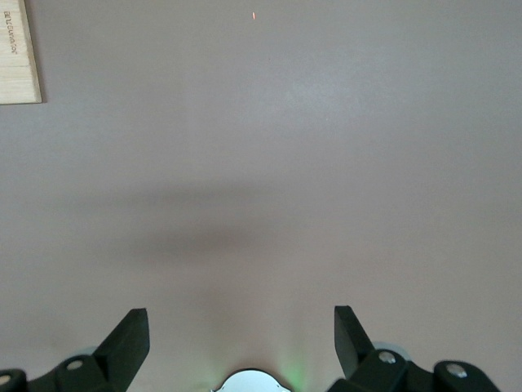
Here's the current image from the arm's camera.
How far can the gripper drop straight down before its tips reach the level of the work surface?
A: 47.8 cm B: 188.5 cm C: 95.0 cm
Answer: A
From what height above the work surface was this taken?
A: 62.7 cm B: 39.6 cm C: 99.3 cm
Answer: A
